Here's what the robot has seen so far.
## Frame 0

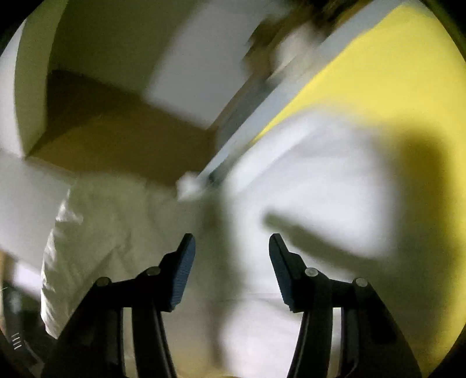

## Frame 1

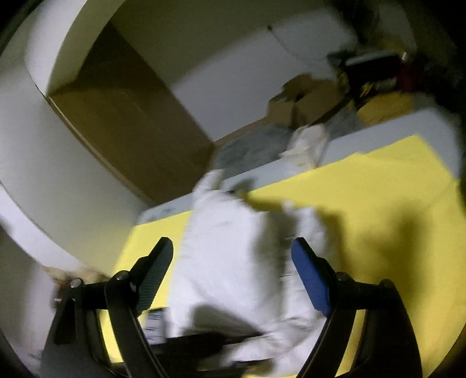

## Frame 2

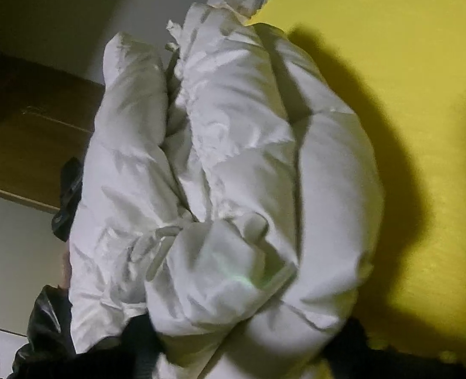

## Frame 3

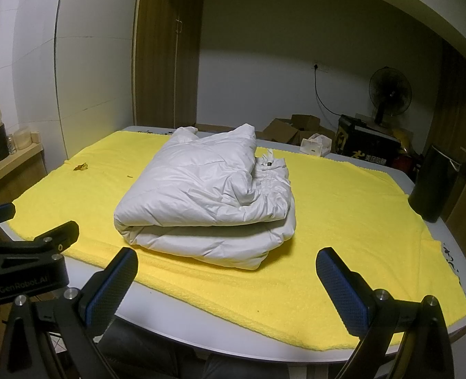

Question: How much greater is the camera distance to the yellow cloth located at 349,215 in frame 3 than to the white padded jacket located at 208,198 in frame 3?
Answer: Approx. 20.4 centimeters

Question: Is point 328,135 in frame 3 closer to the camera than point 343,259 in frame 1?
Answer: No

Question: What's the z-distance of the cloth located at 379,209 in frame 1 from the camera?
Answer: Approx. 22.7 centimeters

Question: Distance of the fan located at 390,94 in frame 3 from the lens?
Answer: Approx. 131.7 centimeters

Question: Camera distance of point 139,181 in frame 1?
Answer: Approx. 103.9 centimeters

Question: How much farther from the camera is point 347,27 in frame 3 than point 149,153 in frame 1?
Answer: 20.0 centimeters

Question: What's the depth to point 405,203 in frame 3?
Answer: Approx. 57.8 centimeters

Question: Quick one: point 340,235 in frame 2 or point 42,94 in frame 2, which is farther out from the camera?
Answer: Point 42,94 in frame 2

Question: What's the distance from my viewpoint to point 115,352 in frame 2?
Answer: Approx. 6.5 centimeters

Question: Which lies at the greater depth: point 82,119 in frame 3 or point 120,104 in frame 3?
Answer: Point 120,104 in frame 3

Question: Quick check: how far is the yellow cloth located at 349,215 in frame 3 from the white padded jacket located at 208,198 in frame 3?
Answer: Approx. 40.3 centimeters

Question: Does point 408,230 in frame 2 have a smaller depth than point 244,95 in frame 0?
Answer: Yes

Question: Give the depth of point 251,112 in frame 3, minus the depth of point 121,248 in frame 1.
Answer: 129.3 centimeters

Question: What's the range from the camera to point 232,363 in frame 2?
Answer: Approx. 8.0 centimeters

